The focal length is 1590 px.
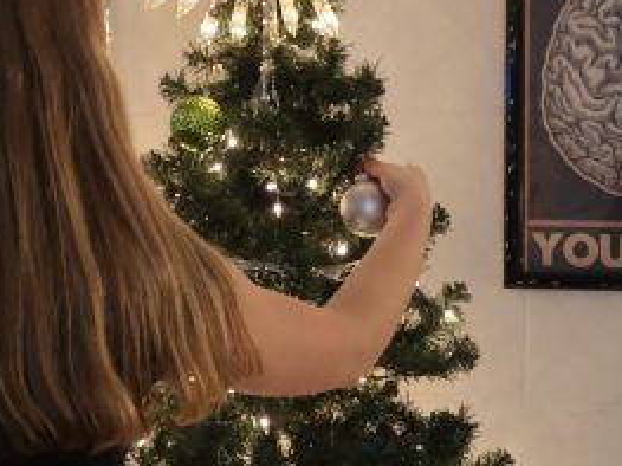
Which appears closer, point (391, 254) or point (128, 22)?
point (391, 254)

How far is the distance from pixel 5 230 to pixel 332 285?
0.86 m

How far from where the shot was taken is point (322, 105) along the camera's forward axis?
2109 millimetres

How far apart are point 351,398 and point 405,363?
89 millimetres

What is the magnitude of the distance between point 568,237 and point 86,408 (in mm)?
1492

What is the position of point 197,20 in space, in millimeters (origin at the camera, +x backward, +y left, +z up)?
(-2756, 196, 368)

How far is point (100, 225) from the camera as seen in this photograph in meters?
1.32

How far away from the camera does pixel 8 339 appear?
1.26 metres

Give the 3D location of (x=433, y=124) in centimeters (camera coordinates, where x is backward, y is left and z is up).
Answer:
(-268, -21, 18)

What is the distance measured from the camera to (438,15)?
2.68 metres

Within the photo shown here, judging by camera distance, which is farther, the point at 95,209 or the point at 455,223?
the point at 455,223

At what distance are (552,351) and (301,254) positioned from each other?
0.74m

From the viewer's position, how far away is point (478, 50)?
267 cm

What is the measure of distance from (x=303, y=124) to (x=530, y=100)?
65 cm

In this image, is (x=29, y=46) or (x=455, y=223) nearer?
(x=29, y=46)

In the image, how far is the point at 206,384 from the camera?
140 centimetres

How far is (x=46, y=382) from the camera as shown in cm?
126

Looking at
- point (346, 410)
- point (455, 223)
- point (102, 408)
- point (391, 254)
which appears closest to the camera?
point (102, 408)

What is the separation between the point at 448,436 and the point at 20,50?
954 millimetres

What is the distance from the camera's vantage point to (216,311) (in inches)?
54.4

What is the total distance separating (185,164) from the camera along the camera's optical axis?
83.1 inches

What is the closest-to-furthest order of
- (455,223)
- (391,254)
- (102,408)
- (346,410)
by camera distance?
1. (102,408)
2. (391,254)
3. (346,410)
4. (455,223)

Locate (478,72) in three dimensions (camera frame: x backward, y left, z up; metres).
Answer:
(-2.67, -0.28, 0.27)
